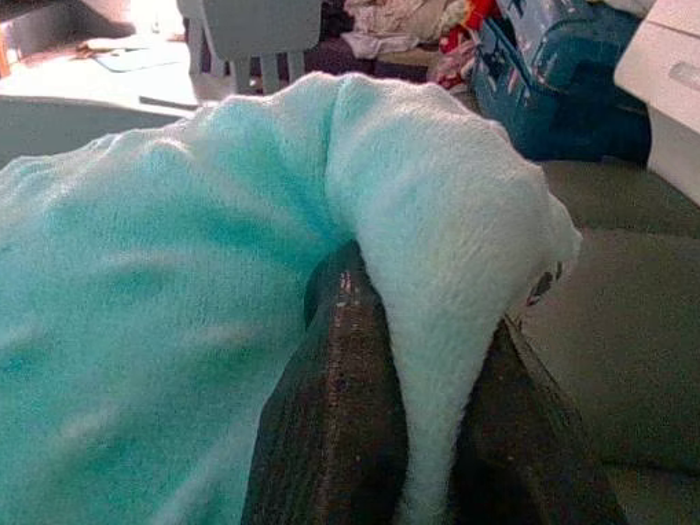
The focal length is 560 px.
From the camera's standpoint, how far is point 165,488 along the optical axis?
0.08 metres

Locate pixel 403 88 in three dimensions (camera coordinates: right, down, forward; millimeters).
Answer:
(10, -35, 111)

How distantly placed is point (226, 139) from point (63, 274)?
0.135 ft

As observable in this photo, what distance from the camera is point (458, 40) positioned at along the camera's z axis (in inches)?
61.43

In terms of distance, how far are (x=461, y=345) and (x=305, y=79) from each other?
0.08 meters

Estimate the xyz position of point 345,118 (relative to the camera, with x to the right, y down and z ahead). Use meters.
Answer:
(-0.001, -0.027, 0.105)

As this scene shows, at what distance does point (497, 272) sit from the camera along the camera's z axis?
6.4 centimetres

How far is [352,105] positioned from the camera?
10.6 cm

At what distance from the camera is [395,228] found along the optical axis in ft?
0.23

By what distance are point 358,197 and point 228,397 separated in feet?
0.12

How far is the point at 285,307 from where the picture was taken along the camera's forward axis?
0.334 feet

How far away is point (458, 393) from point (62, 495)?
58mm

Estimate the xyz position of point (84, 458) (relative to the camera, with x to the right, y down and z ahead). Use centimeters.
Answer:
(-3.8, 2.8, 8.2)

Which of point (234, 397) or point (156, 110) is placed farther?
point (156, 110)

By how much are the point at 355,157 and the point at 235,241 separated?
0.03m

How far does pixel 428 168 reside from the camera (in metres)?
0.07

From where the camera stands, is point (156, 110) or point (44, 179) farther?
point (156, 110)

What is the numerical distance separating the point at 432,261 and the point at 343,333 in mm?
13

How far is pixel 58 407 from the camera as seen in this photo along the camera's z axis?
0.285 feet

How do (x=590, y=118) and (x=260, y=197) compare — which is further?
(x=590, y=118)

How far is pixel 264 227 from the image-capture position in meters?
0.11

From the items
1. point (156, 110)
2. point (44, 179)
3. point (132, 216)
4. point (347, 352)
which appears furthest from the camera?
point (156, 110)

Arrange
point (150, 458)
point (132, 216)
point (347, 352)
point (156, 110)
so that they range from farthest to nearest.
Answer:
1. point (156, 110)
2. point (132, 216)
3. point (150, 458)
4. point (347, 352)
